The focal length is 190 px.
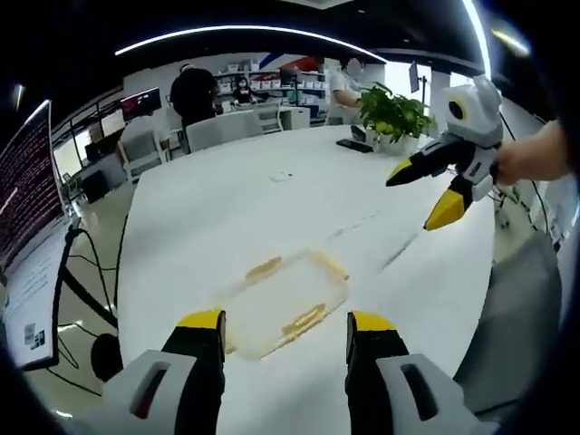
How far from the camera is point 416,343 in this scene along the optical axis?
0.572 feet

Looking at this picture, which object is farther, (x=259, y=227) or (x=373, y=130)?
(x=373, y=130)

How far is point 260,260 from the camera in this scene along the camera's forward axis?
0.308m

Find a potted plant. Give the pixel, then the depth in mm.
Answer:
(390, 111), 627 mm

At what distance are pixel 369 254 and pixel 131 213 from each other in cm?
64.7

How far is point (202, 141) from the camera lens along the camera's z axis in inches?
36.02

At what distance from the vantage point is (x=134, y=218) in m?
0.426

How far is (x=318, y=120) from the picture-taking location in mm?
4464

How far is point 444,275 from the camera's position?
0.249 metres

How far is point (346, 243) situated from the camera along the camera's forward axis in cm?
33.0

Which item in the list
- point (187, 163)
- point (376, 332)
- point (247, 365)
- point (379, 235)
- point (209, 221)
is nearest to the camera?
point (376, 332)

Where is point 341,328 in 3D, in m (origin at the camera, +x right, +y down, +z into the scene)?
(0.068, 0.131, 0.211)

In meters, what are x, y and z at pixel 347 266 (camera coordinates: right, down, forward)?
(0.095, 0.067, 0.289)

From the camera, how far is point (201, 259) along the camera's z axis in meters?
0.310

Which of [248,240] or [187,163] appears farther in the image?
[187,163]

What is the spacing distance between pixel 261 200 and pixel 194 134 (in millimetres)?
757

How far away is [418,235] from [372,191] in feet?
0.598

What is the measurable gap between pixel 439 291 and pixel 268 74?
5942 millimetres
